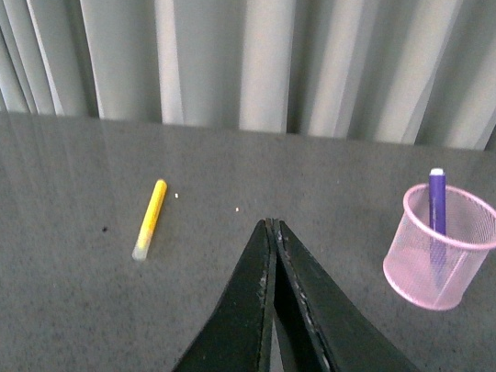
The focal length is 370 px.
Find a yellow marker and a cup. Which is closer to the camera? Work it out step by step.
Yellow marker: at (151, 219), depth ≈ 44.4 cm
Cup: at (444, 248), depth ≈ 32.1 cm
Depths: 32.1 < 44.4
Closer: cup
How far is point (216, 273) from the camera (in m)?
0.394
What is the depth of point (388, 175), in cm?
57.1
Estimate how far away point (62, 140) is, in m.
0.619
